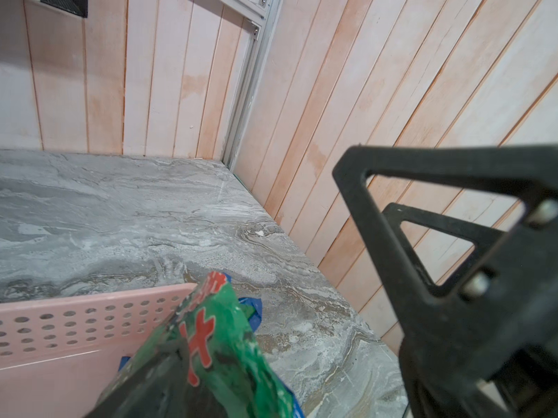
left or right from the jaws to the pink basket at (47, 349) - Left
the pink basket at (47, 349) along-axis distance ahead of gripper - 3.1 in
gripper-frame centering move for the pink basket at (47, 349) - Left by 9.0 in, down by 4.5 in
